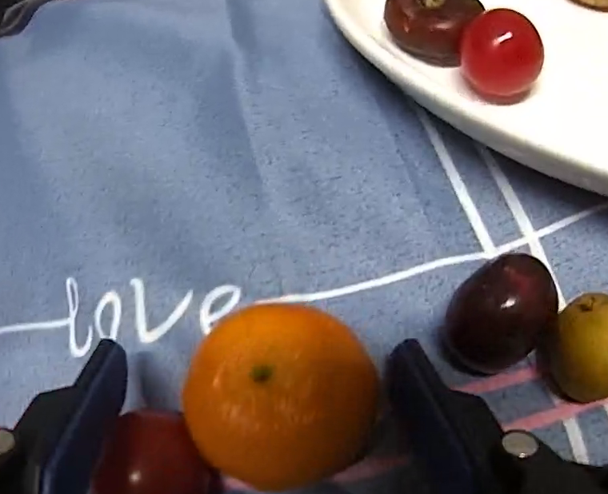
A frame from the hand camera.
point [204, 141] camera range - 17.4 centimeters
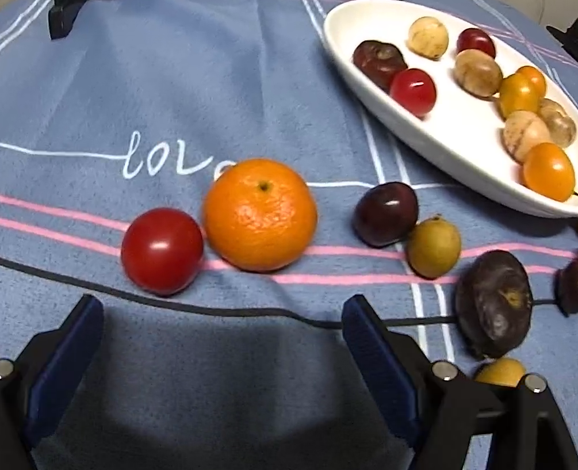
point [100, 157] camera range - 15.7 centimeters
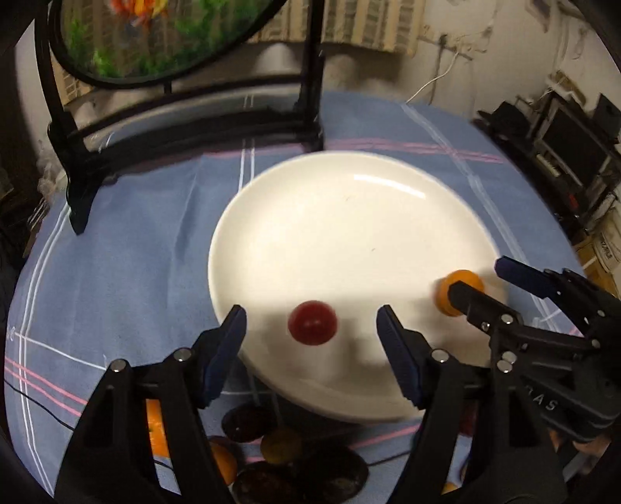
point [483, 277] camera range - 18.1 centimeters
